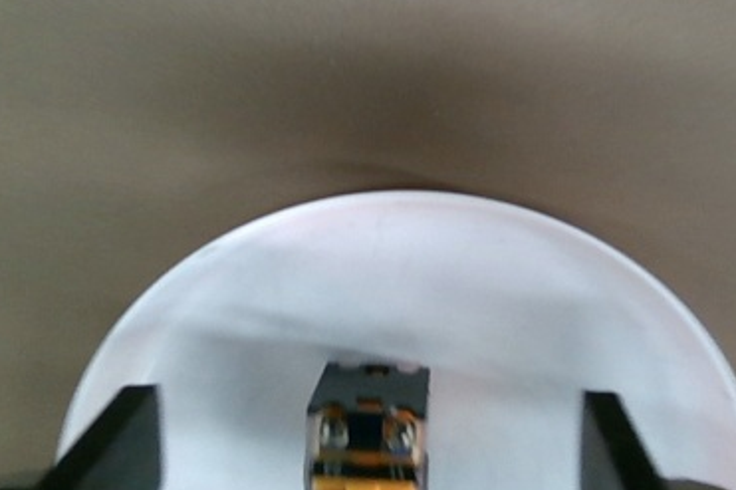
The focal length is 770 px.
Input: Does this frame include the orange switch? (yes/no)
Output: Yes.
